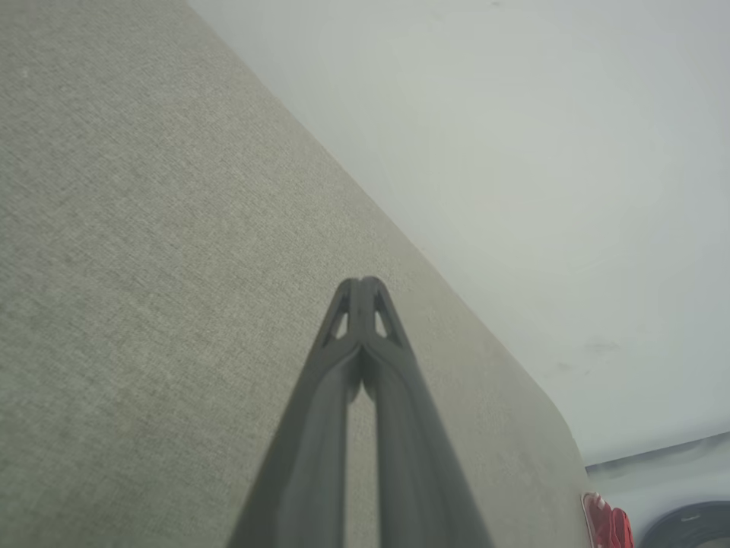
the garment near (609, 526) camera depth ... 486 mm
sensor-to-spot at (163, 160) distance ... 231 mm
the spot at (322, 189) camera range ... 372 mm
